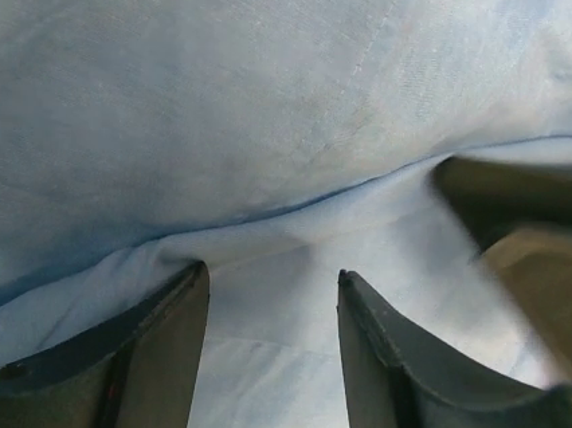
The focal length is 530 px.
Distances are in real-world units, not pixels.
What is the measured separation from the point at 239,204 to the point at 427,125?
6.7cm

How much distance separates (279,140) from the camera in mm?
140

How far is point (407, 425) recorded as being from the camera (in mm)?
63

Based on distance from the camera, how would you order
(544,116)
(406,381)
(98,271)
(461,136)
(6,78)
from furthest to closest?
(544,116), (461,136), (98,271), (6,78), (406,381)

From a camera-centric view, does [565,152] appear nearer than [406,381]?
No

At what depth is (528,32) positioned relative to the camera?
0.170 metres

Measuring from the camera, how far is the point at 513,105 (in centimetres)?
18.6

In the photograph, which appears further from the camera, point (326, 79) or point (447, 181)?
point (447, 181)

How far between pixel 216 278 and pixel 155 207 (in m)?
0.034

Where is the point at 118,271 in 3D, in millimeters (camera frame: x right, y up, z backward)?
(-43, -15, -134)

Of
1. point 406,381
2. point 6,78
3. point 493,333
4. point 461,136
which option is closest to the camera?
point 406,381

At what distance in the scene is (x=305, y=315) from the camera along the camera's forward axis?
7.28 inches

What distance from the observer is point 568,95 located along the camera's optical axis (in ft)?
0.667

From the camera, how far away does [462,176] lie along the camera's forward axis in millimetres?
182

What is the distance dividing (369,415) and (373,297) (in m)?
0.032

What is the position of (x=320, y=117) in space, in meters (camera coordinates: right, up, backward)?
(0.009, 0.026, -0.143)

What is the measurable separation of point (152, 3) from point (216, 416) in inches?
5.32

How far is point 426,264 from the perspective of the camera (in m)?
0.210

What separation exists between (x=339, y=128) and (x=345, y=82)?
0.013 meters

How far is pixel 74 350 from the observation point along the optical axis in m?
0.086

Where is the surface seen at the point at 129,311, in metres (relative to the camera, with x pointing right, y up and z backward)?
(-0.032, -0.020, -0.107)

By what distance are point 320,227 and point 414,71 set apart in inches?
2.15
